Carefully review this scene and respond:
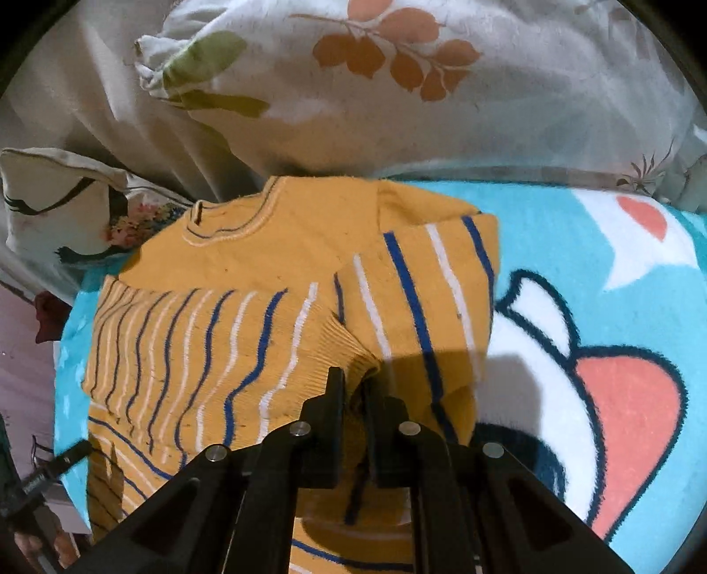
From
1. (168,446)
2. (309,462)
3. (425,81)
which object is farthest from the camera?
(168,446)

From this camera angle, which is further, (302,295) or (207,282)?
(207,282)

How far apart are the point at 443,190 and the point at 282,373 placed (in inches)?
6.34

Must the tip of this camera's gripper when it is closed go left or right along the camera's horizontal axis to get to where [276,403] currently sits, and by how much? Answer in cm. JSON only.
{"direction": "left", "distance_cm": 3.6}

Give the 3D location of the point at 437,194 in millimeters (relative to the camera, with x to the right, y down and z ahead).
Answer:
(53, -66, 149)

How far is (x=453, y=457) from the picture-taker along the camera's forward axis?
6.7 cm

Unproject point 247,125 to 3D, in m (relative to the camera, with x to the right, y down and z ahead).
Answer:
(-0.074, -0.130, 0.156)

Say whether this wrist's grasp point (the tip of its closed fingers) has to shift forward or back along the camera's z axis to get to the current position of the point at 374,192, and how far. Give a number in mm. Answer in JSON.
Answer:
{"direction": "forward", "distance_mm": 39}

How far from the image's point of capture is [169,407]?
0.142m

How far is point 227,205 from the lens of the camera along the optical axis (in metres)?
0.241

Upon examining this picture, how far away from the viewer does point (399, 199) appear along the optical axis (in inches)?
6.22

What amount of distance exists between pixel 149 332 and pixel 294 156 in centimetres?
18.3

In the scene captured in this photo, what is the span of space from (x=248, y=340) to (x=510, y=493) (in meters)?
0.142

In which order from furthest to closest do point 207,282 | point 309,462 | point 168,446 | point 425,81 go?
point 207,282
point 168,446
point 425,81
point 309,462

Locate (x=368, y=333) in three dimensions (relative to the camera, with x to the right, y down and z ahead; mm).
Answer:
(8, 13, 120)

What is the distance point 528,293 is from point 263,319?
154 millimetres

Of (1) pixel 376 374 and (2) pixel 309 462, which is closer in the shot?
(2) pixel 309 462

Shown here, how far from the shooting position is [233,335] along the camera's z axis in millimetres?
151

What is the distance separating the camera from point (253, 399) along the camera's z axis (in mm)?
125

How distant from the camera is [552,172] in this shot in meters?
0.139

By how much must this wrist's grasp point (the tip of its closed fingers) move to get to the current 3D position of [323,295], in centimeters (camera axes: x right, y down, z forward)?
(-1.5, -4.1, 2.0)

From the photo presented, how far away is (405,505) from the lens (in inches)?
3.26

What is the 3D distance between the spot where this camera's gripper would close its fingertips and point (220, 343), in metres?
0.083

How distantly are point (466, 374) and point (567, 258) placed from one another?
4.22 inches

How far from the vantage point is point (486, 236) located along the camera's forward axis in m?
0.123

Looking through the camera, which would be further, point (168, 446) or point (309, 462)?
point (168, 446)

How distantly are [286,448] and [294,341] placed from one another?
0.073m
